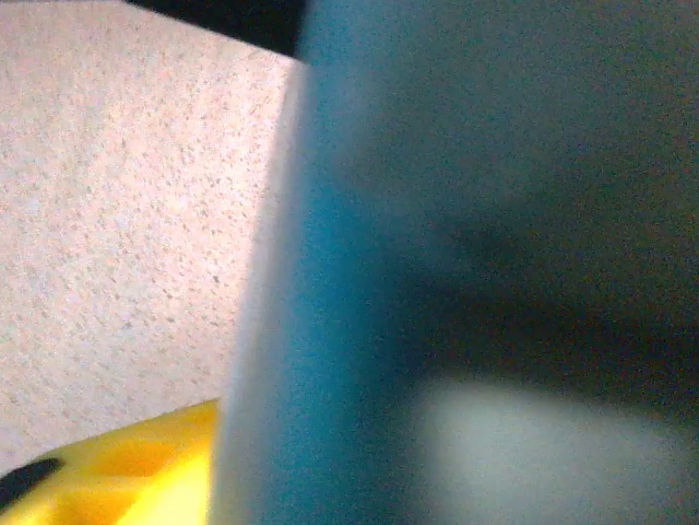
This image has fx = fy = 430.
Find the distance between the surface at column 79, row 418 and the camera. Round it. Tell me briefly.
Answer:
From the lens, the surface at column 79, row 418 is about 30 cm away.
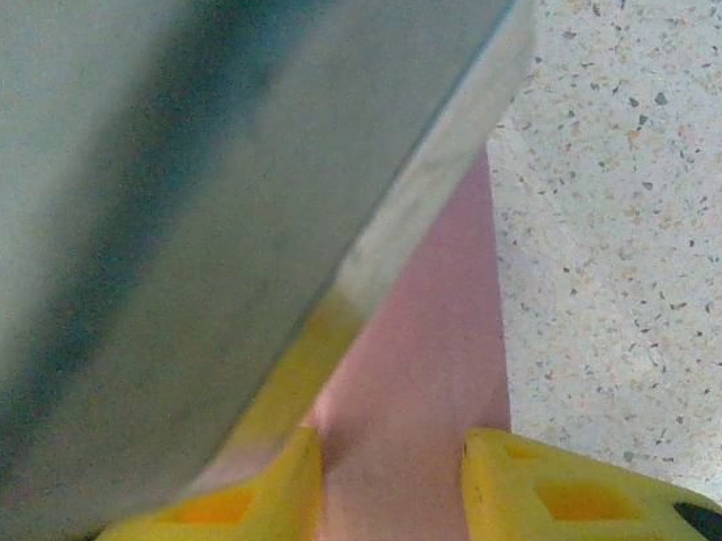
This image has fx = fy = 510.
Find the distance between the surface at column 500, row 173 and the camera. Round it. Tell me briefly.
Answer:
From the lens, the surface at column 500, row 173 is about 18 cm away.
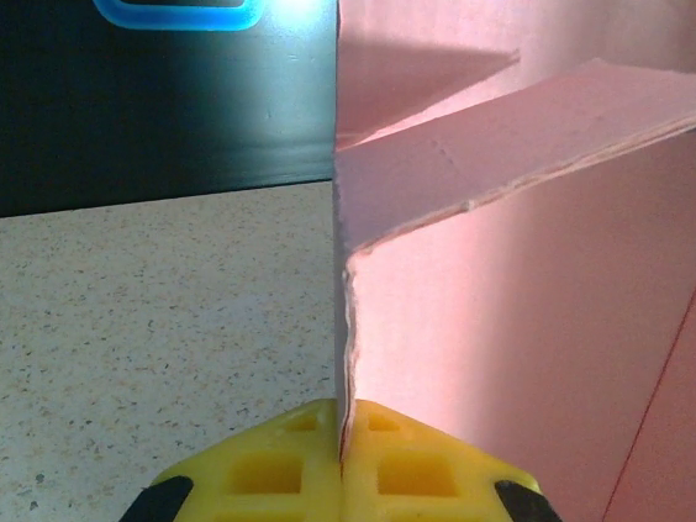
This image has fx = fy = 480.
Find the distance between the surface at column 338, row 511 and the camera. Round it. Tell me briefly.
Answer:
From the lens, the surface at column 338, row 511 is about 6 cm away.
